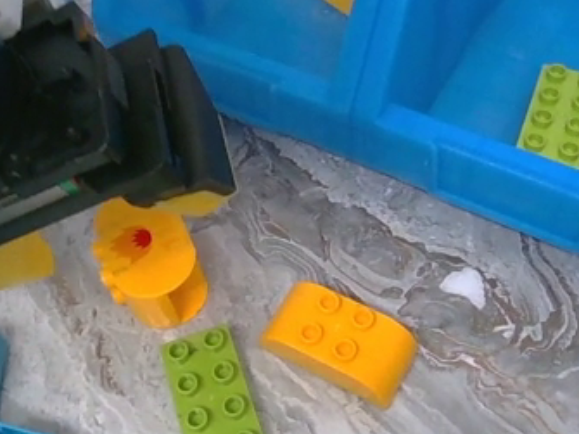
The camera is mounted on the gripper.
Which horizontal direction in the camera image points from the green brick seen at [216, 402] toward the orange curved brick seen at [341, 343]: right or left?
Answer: right
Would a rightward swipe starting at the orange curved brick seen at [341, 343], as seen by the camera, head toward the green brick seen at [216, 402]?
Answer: no
